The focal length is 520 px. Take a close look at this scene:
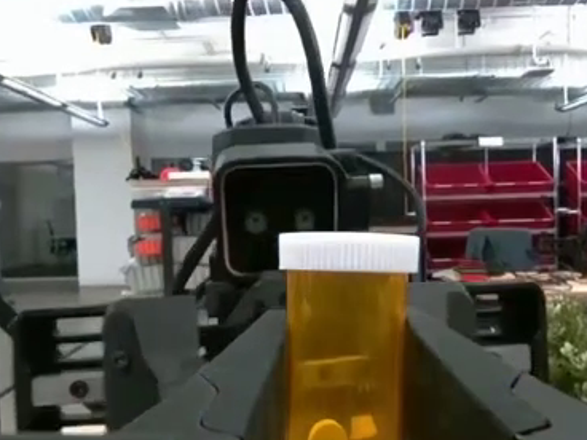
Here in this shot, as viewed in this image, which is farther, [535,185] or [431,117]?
[431,117]

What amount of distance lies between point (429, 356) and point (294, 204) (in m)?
0.117

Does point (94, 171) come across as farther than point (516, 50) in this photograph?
Yes

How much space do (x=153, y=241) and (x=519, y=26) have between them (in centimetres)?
364.8

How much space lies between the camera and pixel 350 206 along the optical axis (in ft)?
0.648

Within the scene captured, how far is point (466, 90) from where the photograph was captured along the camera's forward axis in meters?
4.899

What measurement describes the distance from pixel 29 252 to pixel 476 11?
4.585 m

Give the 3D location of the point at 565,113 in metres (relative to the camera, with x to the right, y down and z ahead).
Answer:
(2.571, -1.000, 4.912)

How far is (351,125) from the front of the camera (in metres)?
4.960

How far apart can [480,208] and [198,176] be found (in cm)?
273.1

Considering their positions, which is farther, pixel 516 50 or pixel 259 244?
pixel 516 50

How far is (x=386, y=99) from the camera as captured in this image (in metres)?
4.990

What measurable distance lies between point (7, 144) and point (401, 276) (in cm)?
562.2

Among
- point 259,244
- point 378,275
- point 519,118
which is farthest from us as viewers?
point 519,118

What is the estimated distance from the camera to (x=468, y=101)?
16.242ft

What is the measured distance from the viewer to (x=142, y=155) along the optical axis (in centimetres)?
514.5

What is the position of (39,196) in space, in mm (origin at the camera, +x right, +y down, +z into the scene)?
(-2496, -224, 5004)

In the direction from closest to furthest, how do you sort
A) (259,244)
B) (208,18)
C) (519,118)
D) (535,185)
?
(259,244), (208,18), (535,185), (519,118)

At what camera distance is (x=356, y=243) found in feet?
0.294

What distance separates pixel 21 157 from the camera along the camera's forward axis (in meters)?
4.942

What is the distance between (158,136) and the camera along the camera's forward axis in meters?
5.166

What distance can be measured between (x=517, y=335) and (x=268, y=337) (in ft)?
0.453

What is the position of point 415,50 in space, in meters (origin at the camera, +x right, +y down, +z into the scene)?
(1.045, -1.454, 4.480)
